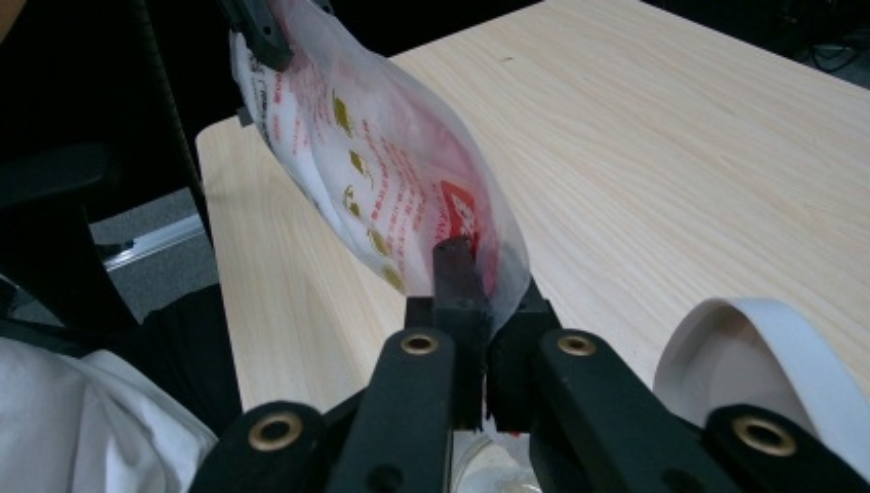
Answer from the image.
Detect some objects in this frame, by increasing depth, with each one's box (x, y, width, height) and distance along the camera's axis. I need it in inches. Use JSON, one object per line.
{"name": "white plastic lid", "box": [652, 298, 218, 183], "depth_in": 4.3}
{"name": "white cloth", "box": [0, 339, 215, 154], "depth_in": 12.2}

